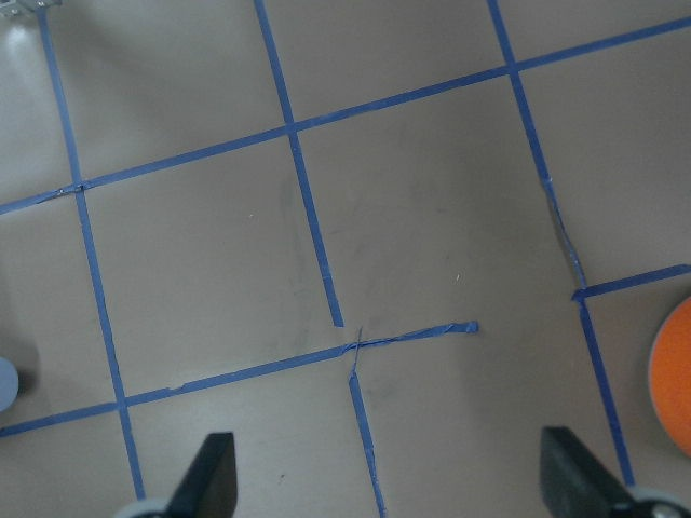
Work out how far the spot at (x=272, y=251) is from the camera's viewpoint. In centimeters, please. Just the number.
52
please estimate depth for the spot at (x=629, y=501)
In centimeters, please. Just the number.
11
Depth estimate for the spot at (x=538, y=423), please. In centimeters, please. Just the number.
49
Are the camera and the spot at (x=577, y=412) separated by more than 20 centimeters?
yes
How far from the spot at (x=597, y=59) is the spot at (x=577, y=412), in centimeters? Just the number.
35
